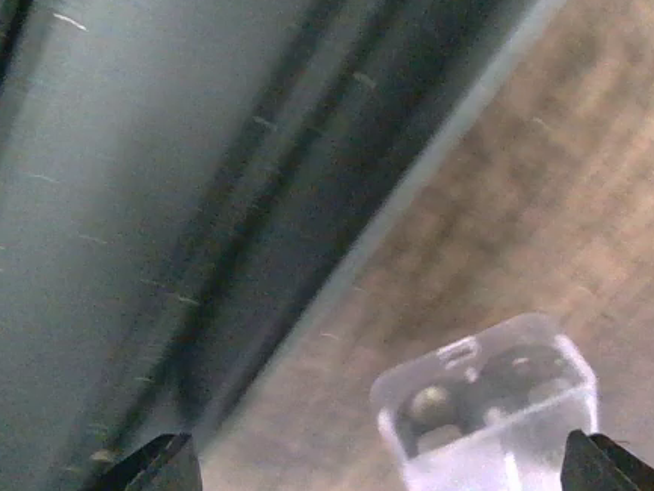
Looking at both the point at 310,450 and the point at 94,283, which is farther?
the point at 310,450

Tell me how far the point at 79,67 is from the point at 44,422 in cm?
6.0

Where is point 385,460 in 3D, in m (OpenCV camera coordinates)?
(0.011, 0.041, 0.112)

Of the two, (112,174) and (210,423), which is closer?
(112,174)

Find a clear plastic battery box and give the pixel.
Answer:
[490, 460]

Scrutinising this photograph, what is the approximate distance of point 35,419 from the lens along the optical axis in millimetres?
99

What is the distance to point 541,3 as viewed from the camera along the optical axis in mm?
71

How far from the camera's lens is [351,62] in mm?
72

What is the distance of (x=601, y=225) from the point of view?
0.09 m

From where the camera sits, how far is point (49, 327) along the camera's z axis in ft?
0.29

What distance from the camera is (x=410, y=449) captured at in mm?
104

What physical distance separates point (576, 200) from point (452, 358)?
33mm

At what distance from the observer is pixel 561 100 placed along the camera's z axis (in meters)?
0.08

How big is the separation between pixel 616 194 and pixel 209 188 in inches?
2.33

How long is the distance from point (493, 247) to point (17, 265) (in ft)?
0.22

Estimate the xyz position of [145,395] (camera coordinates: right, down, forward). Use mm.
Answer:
(-29, 24, 98)

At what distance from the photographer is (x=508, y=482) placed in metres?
0.11
